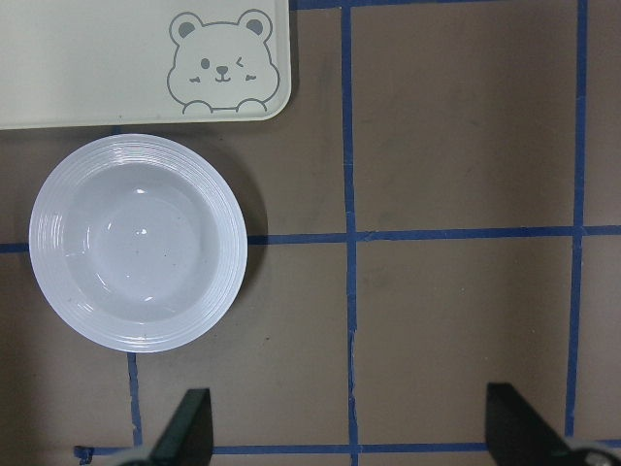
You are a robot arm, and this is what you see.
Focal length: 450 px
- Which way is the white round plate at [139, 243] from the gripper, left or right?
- Left, judging by the image.
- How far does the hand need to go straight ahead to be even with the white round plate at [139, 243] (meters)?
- Looks like 0.324 meters.
